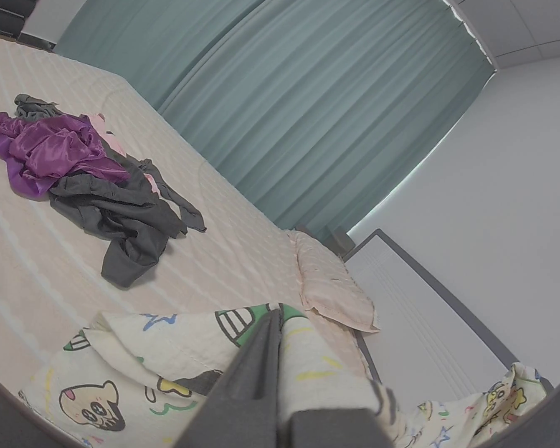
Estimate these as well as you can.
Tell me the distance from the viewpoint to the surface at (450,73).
About 1.26 metres
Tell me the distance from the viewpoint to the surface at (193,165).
About 0.99 metres
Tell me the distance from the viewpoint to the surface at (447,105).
About 1.37 metres
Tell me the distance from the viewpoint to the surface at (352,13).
About 1.13 metres
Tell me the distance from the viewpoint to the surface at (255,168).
About 1.55 metres
